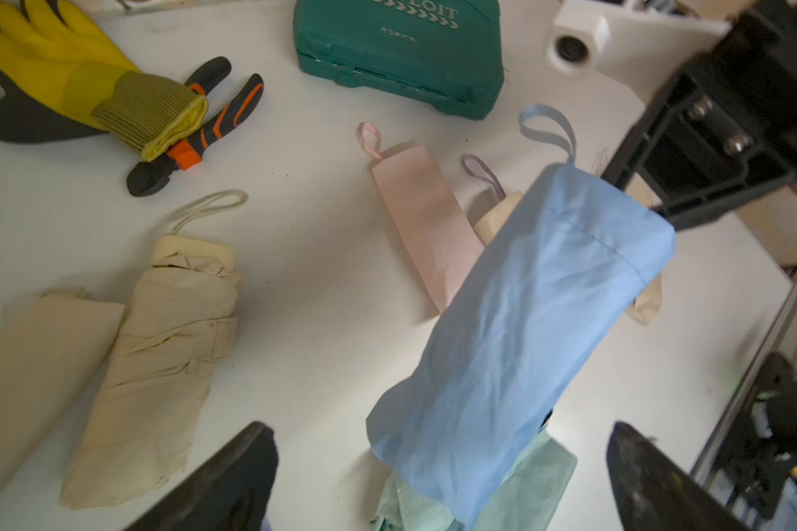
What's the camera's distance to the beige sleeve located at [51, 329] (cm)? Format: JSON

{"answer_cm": 22.5}

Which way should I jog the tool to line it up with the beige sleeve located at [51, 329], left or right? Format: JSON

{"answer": "left"}

